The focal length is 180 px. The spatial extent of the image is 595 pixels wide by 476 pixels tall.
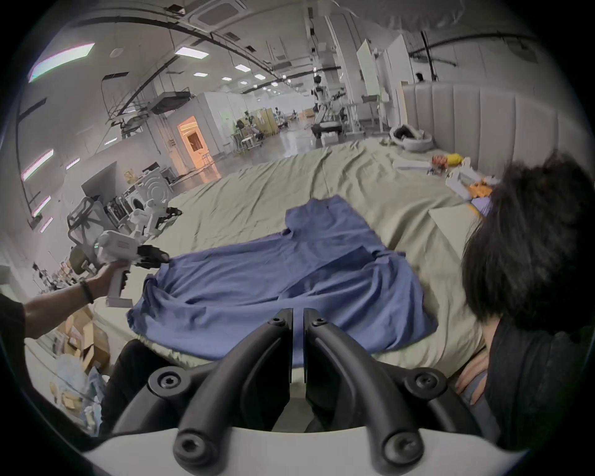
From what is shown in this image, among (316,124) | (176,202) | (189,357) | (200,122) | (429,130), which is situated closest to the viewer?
(189,357)

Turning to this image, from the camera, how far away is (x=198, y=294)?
327 mm

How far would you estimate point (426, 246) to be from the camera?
278 millimetres

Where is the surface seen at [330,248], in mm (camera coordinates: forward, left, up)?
(337, -63, -18)

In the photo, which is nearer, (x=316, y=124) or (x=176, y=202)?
(x=176, y=202)

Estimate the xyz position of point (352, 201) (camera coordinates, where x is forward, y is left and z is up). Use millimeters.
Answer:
(452, -147, 98)

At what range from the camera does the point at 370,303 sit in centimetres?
21.9

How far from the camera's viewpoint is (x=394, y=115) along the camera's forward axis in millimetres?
2653

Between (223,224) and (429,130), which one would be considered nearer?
(223,224)

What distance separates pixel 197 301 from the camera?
1.038 ft

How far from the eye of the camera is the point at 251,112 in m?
5.720

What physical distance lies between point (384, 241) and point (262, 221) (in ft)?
1.074

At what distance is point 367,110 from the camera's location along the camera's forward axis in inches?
155.69

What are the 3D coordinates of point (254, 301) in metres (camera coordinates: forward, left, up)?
(0.289, 0.075, -0.109)

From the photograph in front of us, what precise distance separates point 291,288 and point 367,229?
19.8 centimetres

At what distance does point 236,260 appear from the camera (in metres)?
0.390

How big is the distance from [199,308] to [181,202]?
3.467 ft

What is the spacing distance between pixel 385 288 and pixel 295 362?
16.1cm

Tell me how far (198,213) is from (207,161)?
7.211 meters

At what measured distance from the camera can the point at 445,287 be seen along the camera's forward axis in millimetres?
210

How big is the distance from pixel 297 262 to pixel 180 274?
32.4cm

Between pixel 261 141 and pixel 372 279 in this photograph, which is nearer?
pixel 372 279

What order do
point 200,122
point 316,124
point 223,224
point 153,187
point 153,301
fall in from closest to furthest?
point 153,301
point 223,224
point 153,187
point 316,124
point 200,122
